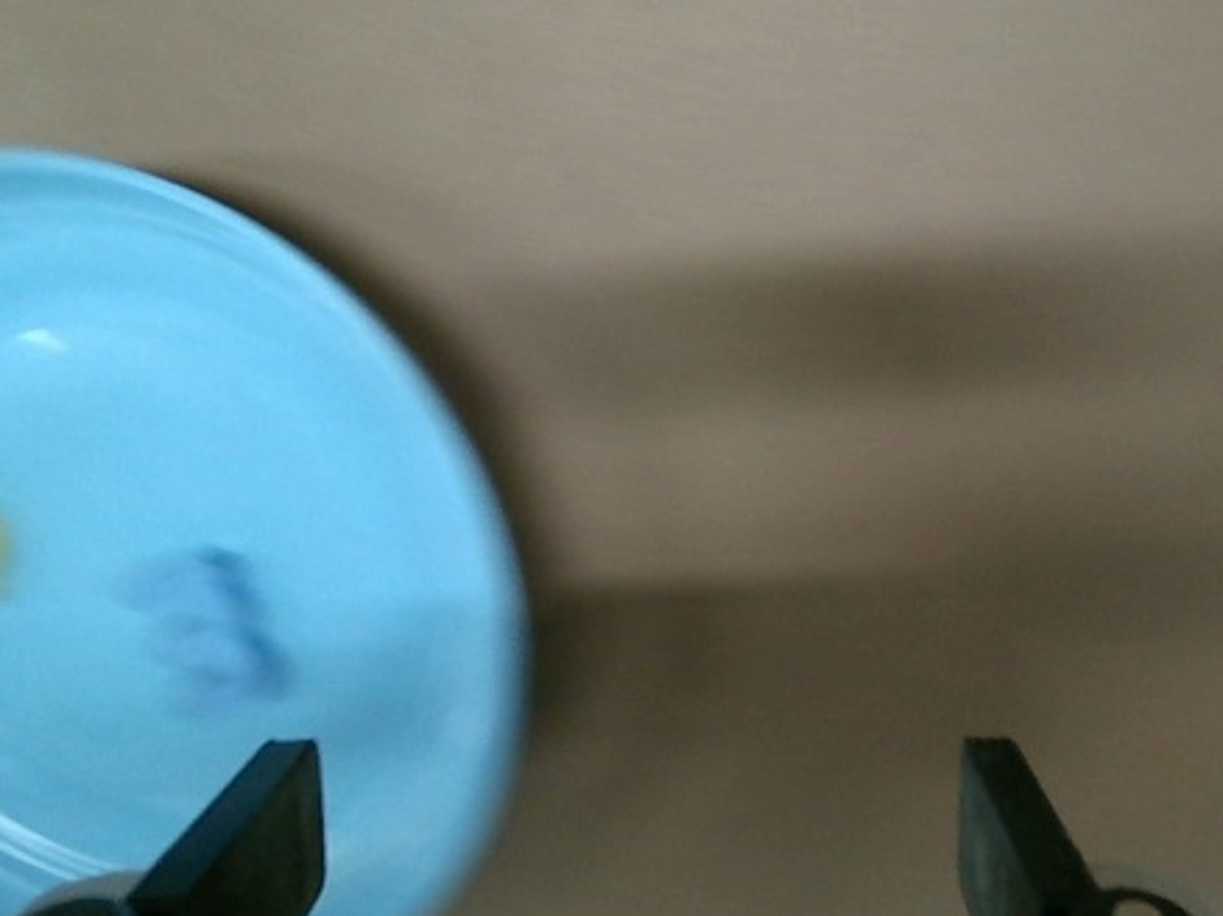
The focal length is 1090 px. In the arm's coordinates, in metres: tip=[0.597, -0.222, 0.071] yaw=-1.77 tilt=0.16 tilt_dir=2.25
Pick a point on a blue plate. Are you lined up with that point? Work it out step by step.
Blue plate: at (235, 509)
Where the gripper would land: (703, 557)
Offset right in the image ≈ -0.104 m
Offset up in the image ≈ 0.012 m
Image right, in the arm's axes = (cos(yaw), sin(yaw)) = (cos(-1.77), sin(-1.77)) = (-0.198, -0.980)
Image up, in the arm's axes = (-sin(yaw), cos(yaw)) = (0.980, -0.198)
Move = offset right × image right + offset up × image up = -0.104 × (-0.198, -0.980) + 0.012 × (0.980, -0.198) = (0.032, 0.100) m
Target = tip + move = (0.597, -0.222) + (0.032, 0.100) = (0.629, -0.122) m
Length of the move = √(0.032² + 0.100²) = 0.105 m
Lined up (within 0.02 m)? 0.105 ≥ 0.02, so no
